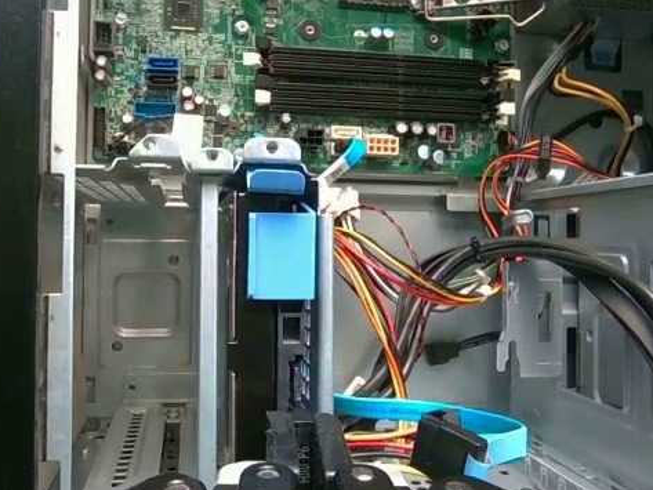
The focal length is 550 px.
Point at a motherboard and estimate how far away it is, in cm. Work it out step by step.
Position in the image: (256, 10)
Opposite edges: (91, 32), (508, 32)
Span in pixels = 508 - 91 = 417 px
Physical span ≈ 24.1 cm
Distance = focal length × physical span / span in pixels = 550 × 24.1 / 417 = 31.8 cm
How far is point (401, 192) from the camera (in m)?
0.33
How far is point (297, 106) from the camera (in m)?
0.30
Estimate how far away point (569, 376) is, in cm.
33.3
